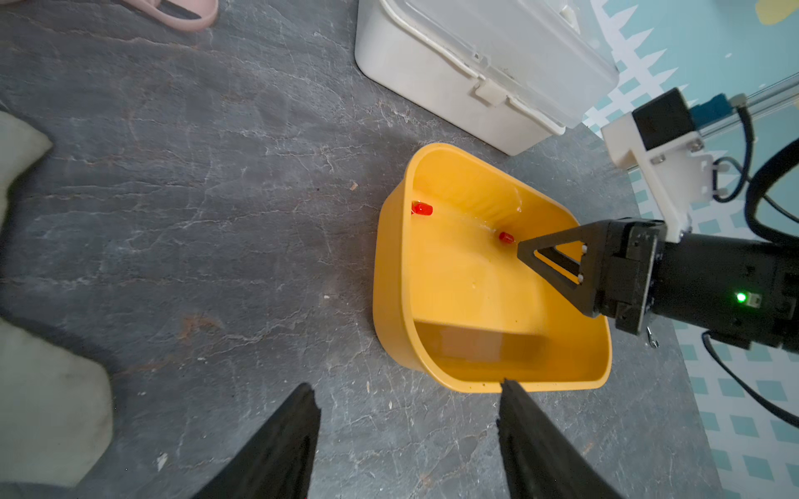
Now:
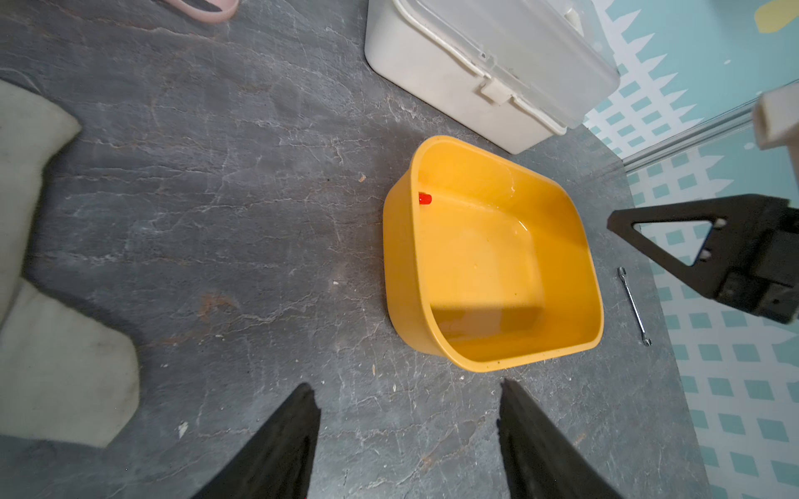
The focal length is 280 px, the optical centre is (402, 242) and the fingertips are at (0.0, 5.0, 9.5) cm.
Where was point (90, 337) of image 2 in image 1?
[59, 367]
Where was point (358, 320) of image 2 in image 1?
[351, 335]
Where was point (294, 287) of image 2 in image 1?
[282, 303]
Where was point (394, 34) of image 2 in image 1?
[384, 37]
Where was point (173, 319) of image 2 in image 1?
[152, 343]
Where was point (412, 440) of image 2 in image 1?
[410, 460]
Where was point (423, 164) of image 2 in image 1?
[419, 172]
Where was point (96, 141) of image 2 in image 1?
[69, 158]
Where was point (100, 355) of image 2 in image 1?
[69, 387]
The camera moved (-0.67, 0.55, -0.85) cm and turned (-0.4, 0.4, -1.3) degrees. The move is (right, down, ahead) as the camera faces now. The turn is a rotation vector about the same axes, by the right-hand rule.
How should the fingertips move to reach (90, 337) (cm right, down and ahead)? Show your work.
In image 1: (59, 367)
Lens distortion: small
With the camera's turn undone = (59, 367) rotated by (0.4, -0.4, 1.3) degrees = (52, 358)
Parallax in x = 52 - 90 = -38 px
Pixels from centre = 52 - 402 = -350 px
Depth = (focal length · move right - pixels from centre · move ahead) / parallax = (280 · (-0.67) - (-350) · (-0.85)) / (-38) = (-187.6 - 297.5) / (-38) = -485.1 / (-38) = 12.8 cm
Right of the camera ≈ -14.3 cm
Down from the camera ≈ 4.1 cm
Offset = (right, down, depth) - fingertips = (-14.3, 4.1, 12.8) - (0.0, 5.0, 9.5) = (-14.3, -0.9, 3.3) cm
If I closed now, would that point be between the fingertips? no
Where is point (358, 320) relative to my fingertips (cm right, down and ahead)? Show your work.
In image 1: (351, 335)
Lens distortion: small, but non-square pixels can throw off triangulation
Depth ≈ 20.9 cm
Right of the camera ≈ -3.3 cm
Down from the camera ≈ 5.5 cm
Offset = (right, down, depth) - fingertips = (-3.3, 5.5, 20.9) - (0.0, 5.0, 9.5) = (-3.3, 0.5, 11.4) cm
If I closed now, would that point be between the fingertips? no
